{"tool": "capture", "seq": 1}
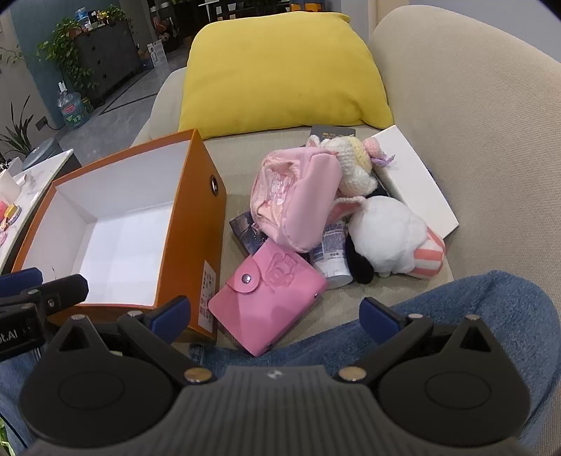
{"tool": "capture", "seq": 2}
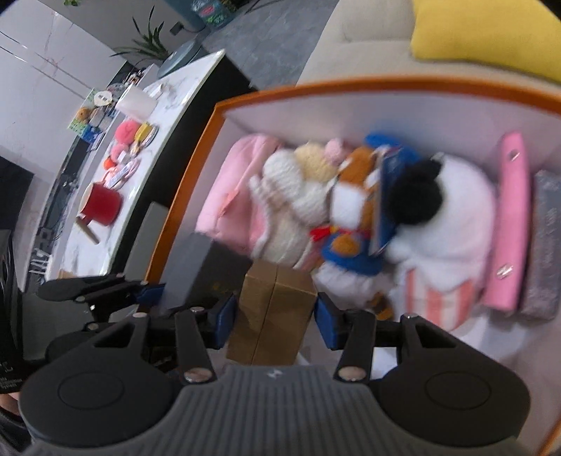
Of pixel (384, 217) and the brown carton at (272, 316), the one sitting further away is pixel (384, 217).
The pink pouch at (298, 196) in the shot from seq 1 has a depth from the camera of 22.2 centimeters.
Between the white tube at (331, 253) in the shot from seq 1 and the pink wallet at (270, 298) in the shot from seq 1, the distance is 8.0 centimeters.
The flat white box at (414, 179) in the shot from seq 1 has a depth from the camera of 28.6 centimeters.
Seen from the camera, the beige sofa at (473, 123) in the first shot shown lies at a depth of 24.8 centimeters.
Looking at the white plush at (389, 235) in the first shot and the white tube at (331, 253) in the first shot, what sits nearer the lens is the white plush.
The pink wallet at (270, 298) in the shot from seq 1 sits 25.7 centimeters from the camera.
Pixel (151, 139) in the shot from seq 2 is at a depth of 62.6 centimeters.
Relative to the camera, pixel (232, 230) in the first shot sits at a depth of 32.5 centimeters.
